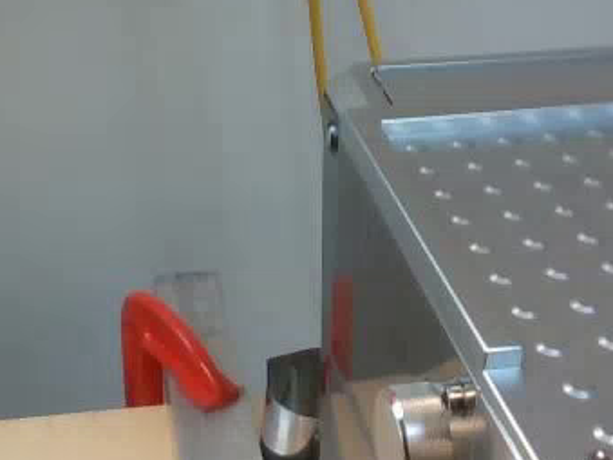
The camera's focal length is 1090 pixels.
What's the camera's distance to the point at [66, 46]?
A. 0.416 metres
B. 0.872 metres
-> B. 0.872 metres
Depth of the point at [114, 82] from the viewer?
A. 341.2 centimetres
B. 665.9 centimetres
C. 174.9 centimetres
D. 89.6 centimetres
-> D. 89.6 centimetres
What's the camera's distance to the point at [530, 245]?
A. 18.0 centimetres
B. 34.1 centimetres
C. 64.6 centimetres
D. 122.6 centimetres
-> B. 34.1 centimetres
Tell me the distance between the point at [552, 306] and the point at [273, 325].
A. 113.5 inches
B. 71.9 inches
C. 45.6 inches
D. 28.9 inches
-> D. 28.9 inches
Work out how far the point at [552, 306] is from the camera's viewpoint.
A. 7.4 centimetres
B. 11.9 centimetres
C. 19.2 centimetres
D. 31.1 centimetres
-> D. 31.1 centimetres
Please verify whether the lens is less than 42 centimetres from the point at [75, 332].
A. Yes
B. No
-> B. No
